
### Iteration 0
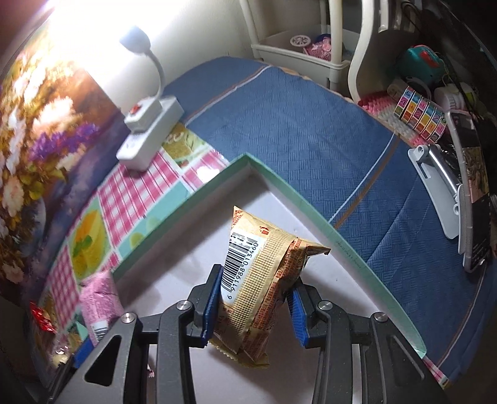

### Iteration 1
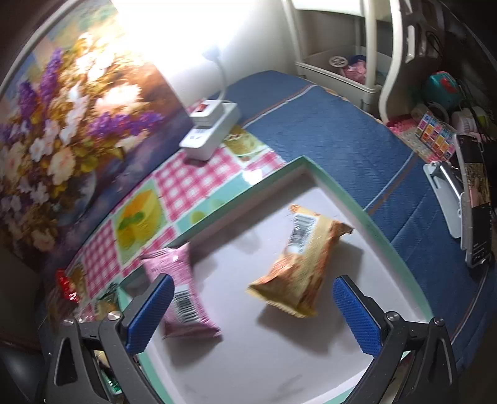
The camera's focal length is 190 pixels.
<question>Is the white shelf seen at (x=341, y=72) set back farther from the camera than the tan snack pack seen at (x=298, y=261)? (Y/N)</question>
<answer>Y</answer>
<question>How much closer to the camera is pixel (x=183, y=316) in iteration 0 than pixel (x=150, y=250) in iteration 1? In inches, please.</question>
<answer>6.9</answer>
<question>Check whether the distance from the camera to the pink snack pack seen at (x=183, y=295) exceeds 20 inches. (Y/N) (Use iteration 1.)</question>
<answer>N</answer>
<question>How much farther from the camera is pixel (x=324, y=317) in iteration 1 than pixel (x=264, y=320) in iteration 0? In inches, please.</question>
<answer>2.8</answer>
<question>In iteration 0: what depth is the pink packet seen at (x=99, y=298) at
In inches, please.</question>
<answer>4.8</answer>
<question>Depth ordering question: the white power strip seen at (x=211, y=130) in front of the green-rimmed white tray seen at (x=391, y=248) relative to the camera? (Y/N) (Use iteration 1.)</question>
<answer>N</answer>
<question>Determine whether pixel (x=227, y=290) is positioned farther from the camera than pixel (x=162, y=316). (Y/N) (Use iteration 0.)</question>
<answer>Y</answer>
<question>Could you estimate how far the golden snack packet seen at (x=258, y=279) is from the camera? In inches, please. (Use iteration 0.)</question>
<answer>3.5</answer>
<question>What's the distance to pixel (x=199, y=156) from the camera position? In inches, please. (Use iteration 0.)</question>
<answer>8.0</answer>
